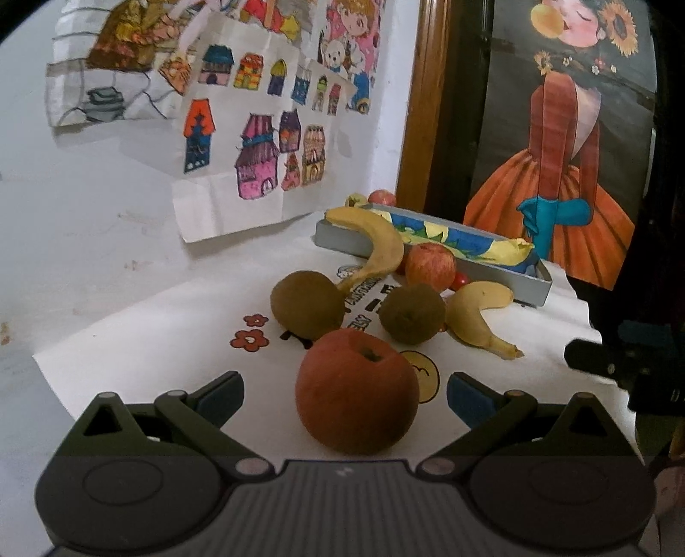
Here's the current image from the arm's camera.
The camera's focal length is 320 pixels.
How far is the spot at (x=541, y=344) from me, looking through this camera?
~29.9 centimetres.

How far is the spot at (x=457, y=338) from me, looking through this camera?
~29.5 centimetres.

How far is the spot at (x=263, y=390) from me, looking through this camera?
~20.3 centimetres.

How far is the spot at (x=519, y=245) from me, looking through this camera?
~55.7 centimetres.

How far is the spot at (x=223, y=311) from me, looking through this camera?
~28.2 centimetres.

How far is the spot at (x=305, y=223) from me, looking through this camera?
~52.5 centimetres.

